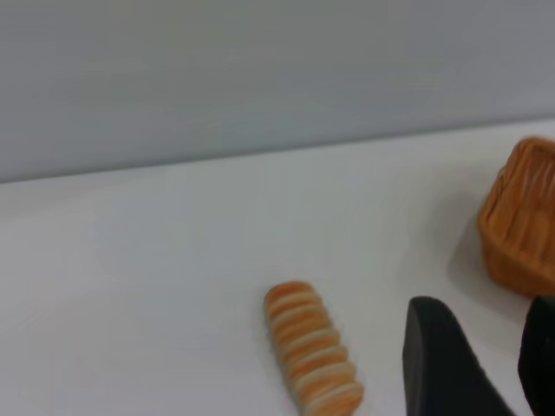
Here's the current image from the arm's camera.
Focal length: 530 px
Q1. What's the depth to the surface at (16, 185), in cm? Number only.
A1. 68.0

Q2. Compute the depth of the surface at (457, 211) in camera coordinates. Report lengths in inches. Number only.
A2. 26.5

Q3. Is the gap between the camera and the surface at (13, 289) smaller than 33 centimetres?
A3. No

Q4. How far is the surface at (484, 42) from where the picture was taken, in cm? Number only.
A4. 69.4

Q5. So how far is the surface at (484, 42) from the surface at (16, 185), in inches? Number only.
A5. 24.6

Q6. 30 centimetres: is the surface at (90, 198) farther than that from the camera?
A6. Yes

